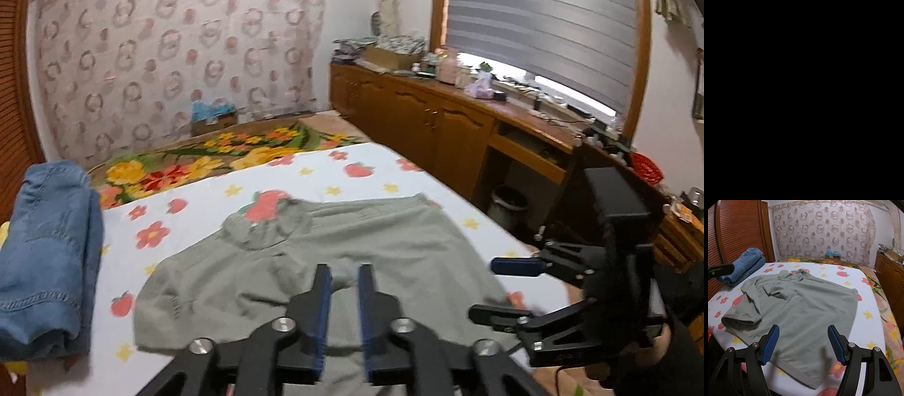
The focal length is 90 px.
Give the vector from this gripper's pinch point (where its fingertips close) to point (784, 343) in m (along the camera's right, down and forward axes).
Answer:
(-0.034, 0.034, 0.020)

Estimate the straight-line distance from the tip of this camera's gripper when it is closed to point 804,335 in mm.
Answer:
37

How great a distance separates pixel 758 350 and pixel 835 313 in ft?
0.54

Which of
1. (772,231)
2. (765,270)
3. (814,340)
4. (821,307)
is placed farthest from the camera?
(772,231)

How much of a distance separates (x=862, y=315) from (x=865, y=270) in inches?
51.34

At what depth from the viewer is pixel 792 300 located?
0.23 m

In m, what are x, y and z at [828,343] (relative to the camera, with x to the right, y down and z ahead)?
(0.037, 0.076, 0.140)

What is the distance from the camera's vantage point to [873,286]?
0.75m

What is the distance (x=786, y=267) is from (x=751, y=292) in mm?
210

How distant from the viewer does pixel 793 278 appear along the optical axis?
1.019 ft

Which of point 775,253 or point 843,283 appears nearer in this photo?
point 843,283

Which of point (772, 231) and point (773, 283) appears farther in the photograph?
point (772, 231)

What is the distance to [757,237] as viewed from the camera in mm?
978

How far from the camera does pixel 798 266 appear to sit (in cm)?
39.9

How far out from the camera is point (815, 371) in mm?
104

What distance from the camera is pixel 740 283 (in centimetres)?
34.1

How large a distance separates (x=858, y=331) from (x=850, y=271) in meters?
0.28

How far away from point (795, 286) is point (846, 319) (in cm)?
16.6

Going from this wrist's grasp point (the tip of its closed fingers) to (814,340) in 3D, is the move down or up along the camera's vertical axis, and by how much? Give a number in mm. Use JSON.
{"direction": "down", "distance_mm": 28}

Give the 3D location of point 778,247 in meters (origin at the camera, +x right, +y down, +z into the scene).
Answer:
(-0.707, -1.322, 2.094)

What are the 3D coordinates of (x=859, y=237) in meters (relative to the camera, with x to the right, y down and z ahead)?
(1.126, -1.293, 1.435)

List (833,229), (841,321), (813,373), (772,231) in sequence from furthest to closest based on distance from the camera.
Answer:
(772,231) > (833,229) > (841,321) > (813,373)

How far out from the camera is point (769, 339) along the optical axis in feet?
0.27

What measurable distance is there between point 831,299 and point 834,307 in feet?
0.10

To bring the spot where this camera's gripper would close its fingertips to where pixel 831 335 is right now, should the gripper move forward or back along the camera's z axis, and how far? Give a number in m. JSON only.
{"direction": "back", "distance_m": 0.024}

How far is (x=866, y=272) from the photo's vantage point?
3.576 ft

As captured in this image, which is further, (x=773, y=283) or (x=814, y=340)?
(x=773, y=283)
